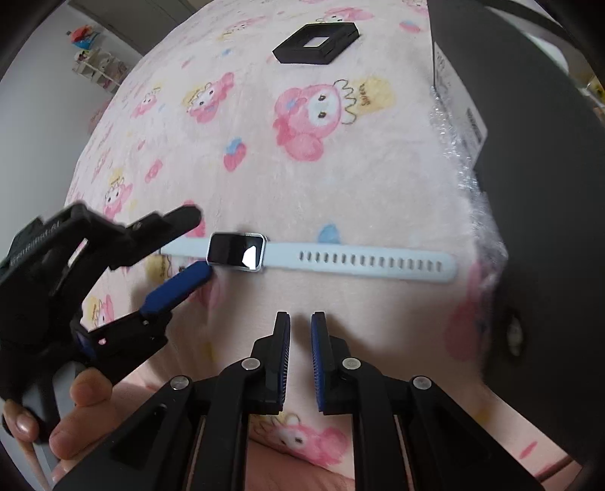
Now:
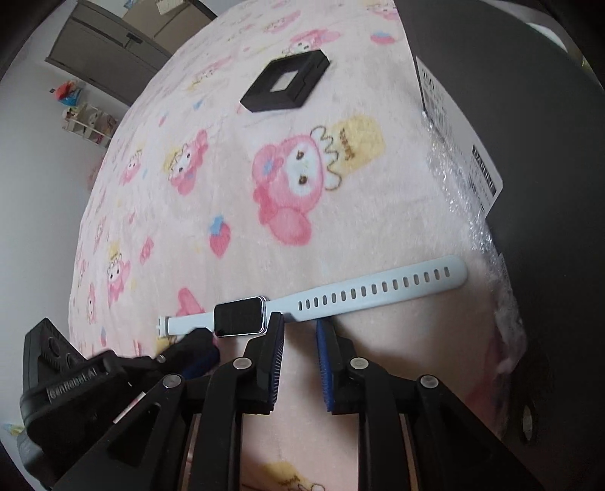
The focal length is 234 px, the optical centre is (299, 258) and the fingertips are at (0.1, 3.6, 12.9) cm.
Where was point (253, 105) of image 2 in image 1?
[285, 56]
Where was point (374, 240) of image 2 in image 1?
[378, 162]
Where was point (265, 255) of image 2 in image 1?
[276, 168]
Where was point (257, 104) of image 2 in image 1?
[288, 55]
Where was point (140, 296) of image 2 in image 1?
[138, 213]
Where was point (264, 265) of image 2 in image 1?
[274, 175]
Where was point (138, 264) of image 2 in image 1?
[143, 184]
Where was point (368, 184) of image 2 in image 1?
[378, 123]
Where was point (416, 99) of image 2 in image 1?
[428, 77]
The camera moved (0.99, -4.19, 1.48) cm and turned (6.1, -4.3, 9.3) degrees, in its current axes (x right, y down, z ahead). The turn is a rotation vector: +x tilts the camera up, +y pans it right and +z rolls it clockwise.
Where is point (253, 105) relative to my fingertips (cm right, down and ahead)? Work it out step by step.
Same point in image 1: (285, 56)
Lens distortion: too large to triangulate
Depth by eye ≈ 17.9 cm
Right of the camera ≈ -4.2 cm
Down from the camera ≈ -14.0 cm
Offset = (right, down, depth) − fingertips = (-4.2, -14.0, 17.9) − (0.1, 3.6, 12.9) = (-4.3, -17.6, 5.0) cm
If I closed now, would that point be between the fingertips? no
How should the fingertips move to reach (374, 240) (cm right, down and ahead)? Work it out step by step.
Same point in image 1: (378, 162)
Lens distortion: too large to triangulate
Depth by eye ≈ 11.3 cm
Right of the camera ≈ 3.8 cm
Down from the camera ≈ -0.9 cm
Offset = (right, down, depth) − fingertips = (3.8, -0.9, 11.3) − (0.1, 3.6, 12.9) = (3.7, -4.5, -1.6) cm
If I closed now, would that point be between the fingertips? no
